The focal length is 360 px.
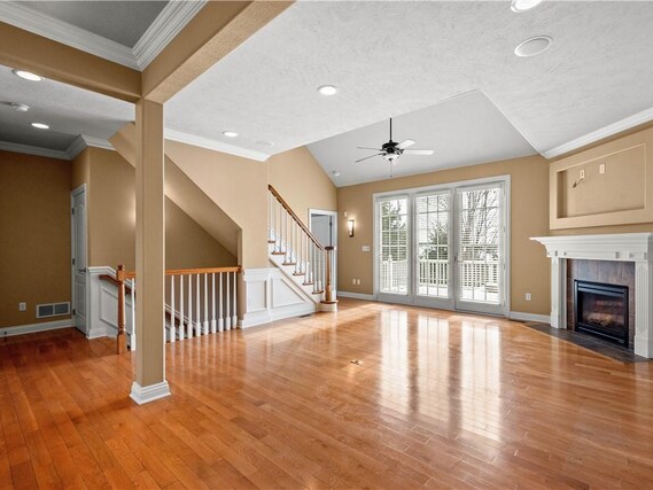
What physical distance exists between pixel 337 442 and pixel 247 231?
3.84 meters

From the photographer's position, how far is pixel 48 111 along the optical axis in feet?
12.8

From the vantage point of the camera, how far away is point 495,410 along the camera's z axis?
2750mm

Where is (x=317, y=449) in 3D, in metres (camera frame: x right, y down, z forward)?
(-0.06, 1.29, 2.24)

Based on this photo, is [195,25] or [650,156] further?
[650,156]

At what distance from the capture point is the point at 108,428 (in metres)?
2.50

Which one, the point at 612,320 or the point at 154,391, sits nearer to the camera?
the point at 154,391

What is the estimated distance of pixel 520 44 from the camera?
263 centimetres

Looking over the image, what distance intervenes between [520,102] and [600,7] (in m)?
1.51

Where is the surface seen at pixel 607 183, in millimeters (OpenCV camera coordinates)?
(3700, -817, 4659)

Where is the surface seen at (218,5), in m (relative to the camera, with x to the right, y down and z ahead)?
(-0.64, -1.42, 2.11)

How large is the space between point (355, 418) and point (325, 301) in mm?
4218

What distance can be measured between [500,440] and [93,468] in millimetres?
2508

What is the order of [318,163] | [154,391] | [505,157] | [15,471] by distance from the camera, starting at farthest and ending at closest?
[318,163], [505,157], [154,391], [15,471]

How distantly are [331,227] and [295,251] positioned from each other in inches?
89.2

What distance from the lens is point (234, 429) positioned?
2472 millimetres

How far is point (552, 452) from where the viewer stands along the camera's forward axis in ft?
7.21

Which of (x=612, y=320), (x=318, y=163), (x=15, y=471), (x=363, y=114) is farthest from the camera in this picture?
(x=318, y=163)

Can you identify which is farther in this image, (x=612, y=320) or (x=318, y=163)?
(x=318, y=163)

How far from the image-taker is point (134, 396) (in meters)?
2.95

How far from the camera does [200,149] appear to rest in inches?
199

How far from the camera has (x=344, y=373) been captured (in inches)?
140

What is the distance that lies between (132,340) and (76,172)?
114 inches
